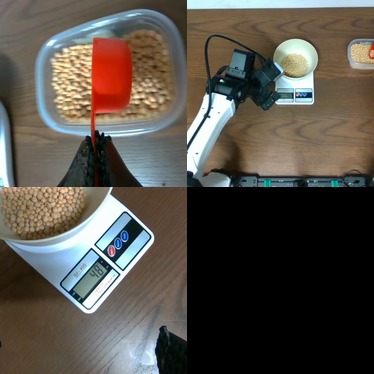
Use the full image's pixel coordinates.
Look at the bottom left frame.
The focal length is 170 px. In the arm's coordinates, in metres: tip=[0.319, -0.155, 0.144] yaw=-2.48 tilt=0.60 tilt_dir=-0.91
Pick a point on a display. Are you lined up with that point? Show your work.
Display: at (94, 276)
Spot straight below the gripper: (78, 318)
Gap right in the image: about 0.021 m
Gap up in the image: about 0.060 m
Image right, in the arm's axes = (cos(yaw), sin(yaw)) = (cos(-2.48), sin(-2.48)) = (-0.789, -0.614)
Image up, in the arm's axes = (-sin(yaw), cos(yaw)) = (0.614, -0.789)
Move = gap right * image right + gap up * image up = 0.021 * (-0.789, -0.614) + 0.060 * (0.614, -0.789) = (0.020, -0.060) m
Target = tip + move = (0.319, -0.155) + (0.020, -0.060) = (0.339, -0.215) m
Length of the move = sqrt(0.020^2 + (-0.060)^2) = 0.063 m
Lined up (within 0.02 m)? 0.063 >= 0.02, so no
